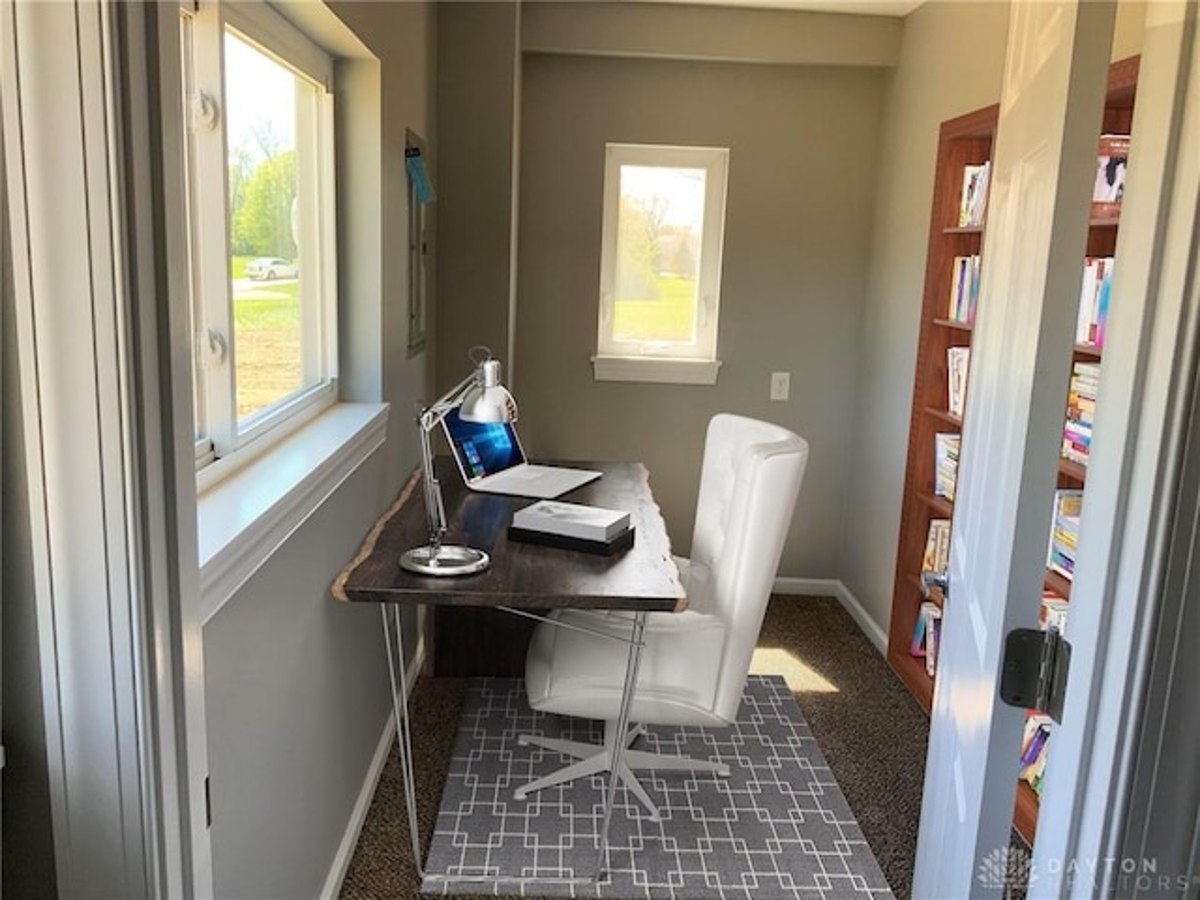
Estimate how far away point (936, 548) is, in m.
3.223
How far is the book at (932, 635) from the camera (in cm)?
321.3
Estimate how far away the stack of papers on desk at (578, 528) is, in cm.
218.4
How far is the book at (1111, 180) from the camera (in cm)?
219.1
